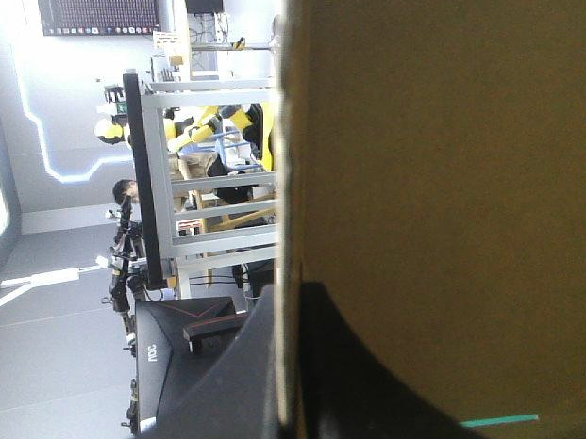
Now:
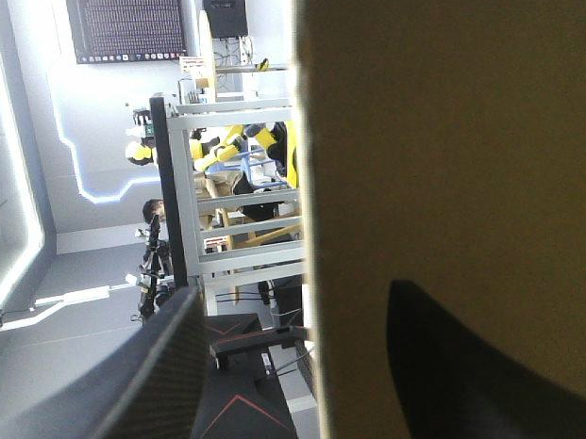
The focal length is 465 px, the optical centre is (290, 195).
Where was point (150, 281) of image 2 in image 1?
[122, 263]
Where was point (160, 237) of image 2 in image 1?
[132, 219]
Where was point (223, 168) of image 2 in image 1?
[197, 149]
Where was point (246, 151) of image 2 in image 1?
[221, 132]
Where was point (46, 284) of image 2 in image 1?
[11, 265]
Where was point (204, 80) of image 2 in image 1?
[178, 57]
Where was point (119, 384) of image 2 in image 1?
on the gripper
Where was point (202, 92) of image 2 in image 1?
[175, 70]
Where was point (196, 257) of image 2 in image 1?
[170, 240]
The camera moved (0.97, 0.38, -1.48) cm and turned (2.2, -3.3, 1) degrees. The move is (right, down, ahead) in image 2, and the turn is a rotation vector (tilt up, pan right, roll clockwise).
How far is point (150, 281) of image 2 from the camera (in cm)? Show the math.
Match in image 1: (122, 263)
Lens distortion: small
Without the rotation = (122, 263) rotated by (-2.2, 3.3, -1) degrees = (152, 283)
Shift in x = 152 - 150 = 2 px, too small to triangulate
Estimated depth ≈ 184.0 cm
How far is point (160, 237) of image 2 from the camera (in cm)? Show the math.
Match in image 1: (132, 219)
Lens distortion: small
Without the rotation = (132, 219) rotated by (-2.2, 3.3, -1) degrees = (162, 239)
Shift in x = 162 - 160 = 2 px, too small to triangulate
Estimated depth ≈ 220.8 cm
